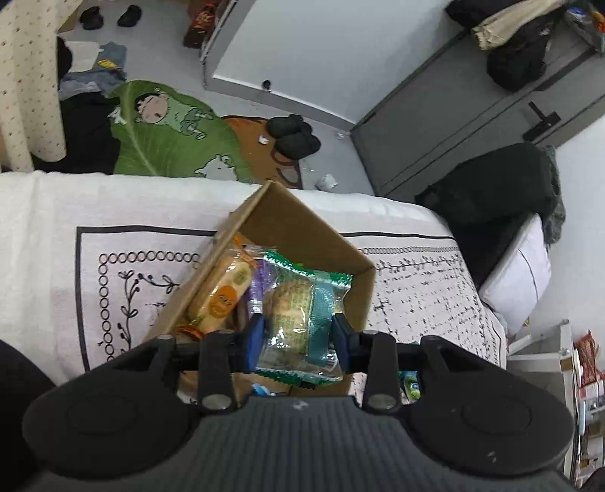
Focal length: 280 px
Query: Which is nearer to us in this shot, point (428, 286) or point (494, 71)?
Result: Point (428, 286)
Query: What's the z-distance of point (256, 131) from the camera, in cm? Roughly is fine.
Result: 111 centimeters
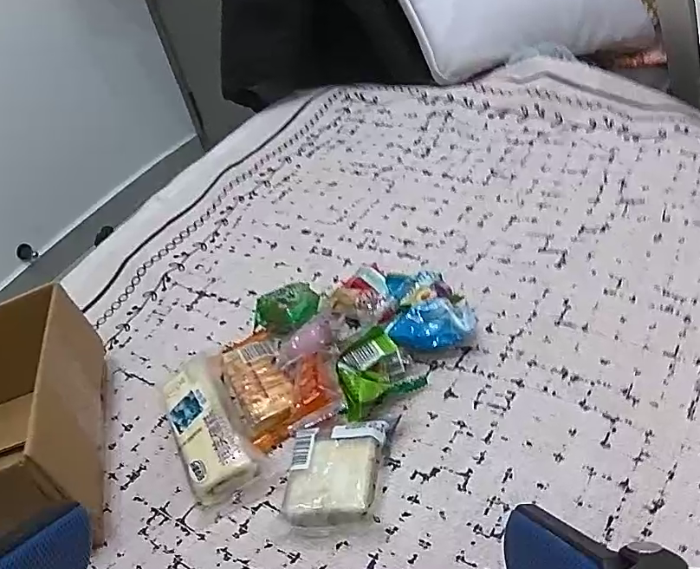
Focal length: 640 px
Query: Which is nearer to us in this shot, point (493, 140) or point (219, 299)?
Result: Point (219, 299)
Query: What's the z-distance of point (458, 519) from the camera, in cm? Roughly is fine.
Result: 33 centimeters
